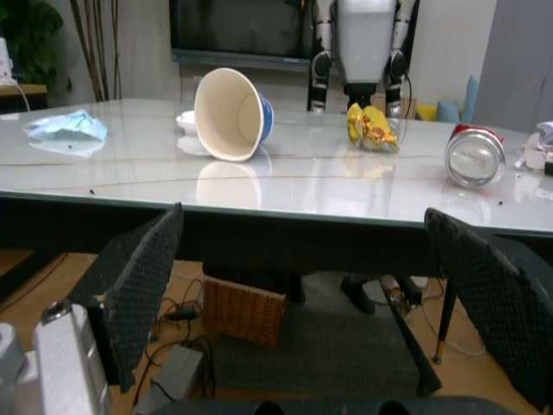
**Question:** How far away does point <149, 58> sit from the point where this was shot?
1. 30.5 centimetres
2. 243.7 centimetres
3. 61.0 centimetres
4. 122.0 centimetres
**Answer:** 2

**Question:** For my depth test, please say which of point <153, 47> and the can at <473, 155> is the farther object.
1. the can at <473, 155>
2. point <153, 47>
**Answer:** 2

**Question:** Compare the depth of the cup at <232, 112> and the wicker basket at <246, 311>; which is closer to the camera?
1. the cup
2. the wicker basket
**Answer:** 1

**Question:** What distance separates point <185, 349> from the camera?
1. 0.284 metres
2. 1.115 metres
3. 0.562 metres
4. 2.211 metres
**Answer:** 2

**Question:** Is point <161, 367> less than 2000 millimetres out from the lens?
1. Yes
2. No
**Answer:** 1

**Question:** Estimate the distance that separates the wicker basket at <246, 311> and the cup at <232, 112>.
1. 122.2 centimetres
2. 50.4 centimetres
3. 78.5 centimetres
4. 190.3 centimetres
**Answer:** 3

